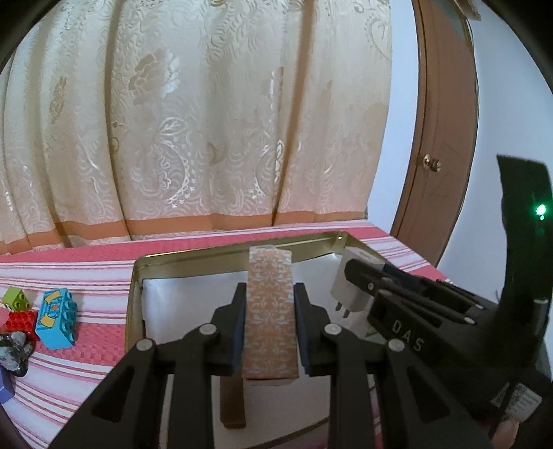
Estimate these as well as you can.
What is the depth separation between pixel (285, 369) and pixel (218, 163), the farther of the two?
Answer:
23.9 centimeters
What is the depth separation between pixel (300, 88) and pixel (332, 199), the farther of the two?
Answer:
16.5 centimeters
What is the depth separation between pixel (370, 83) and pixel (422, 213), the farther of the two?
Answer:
43.8 centimeters
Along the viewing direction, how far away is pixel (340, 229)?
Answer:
44.4 centimeters
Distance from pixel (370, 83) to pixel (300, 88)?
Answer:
16.7 centimeters
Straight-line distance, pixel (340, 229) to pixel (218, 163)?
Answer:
28.4 centimeters
